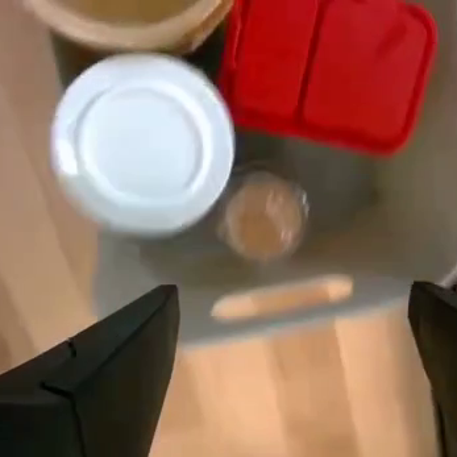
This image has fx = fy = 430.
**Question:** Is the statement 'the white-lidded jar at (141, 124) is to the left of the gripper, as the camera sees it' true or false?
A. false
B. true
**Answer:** B

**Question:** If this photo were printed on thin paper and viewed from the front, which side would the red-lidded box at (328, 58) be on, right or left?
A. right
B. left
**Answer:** A

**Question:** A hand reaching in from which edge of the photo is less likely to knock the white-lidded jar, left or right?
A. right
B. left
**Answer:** A

